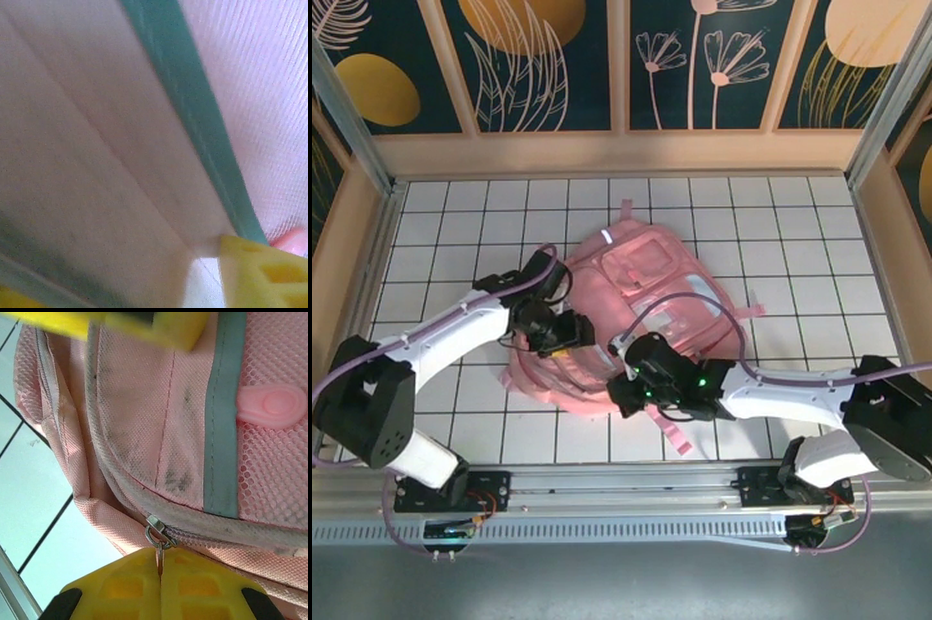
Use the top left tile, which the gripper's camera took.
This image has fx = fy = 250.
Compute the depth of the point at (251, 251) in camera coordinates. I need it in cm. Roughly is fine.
Estimated at 8 cm.
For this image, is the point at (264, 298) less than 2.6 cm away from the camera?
no
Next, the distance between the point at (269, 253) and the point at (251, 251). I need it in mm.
5 mm or so.
